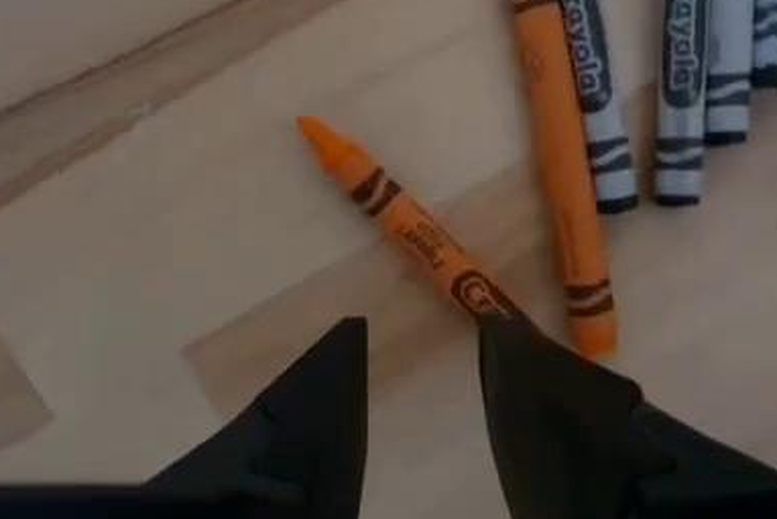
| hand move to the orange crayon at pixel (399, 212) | 5 millimeters to the left / 13 millimeters up / 29 millimeters forward |
